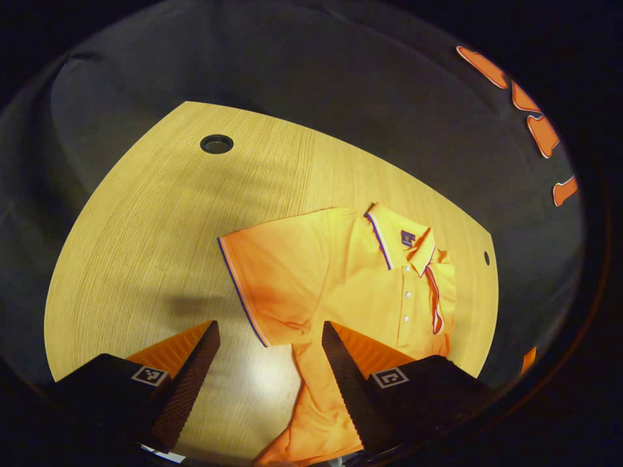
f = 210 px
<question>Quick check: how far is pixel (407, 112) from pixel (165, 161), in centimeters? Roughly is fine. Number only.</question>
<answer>45</answer>
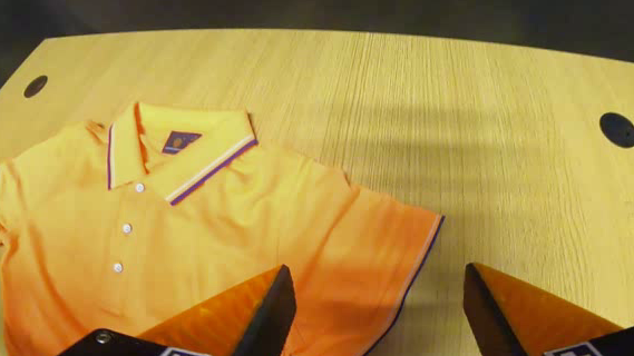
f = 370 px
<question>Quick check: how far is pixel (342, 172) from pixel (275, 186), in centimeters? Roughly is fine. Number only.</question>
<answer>6</answer>
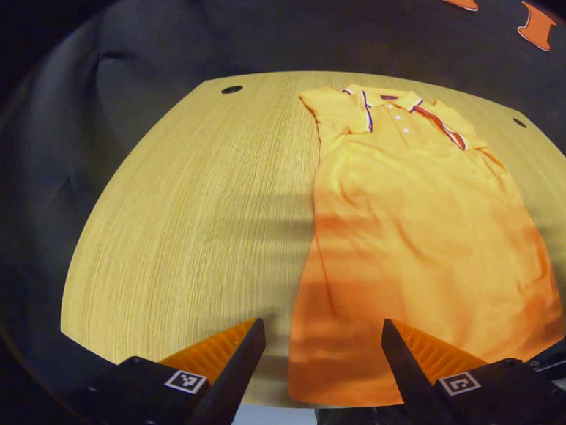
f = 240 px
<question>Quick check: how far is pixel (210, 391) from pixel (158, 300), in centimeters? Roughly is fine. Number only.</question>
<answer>18</answer>
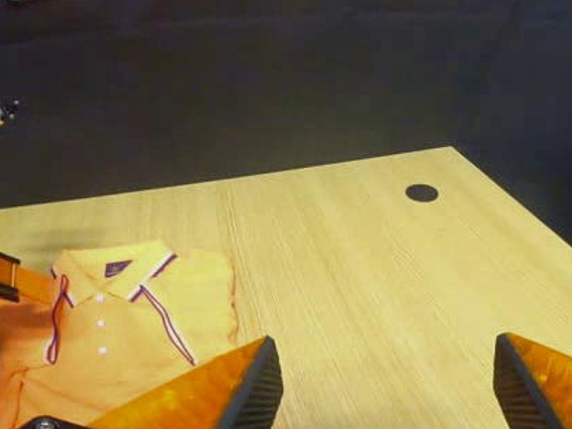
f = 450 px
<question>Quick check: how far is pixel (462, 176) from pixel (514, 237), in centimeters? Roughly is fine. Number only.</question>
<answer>19</answer>
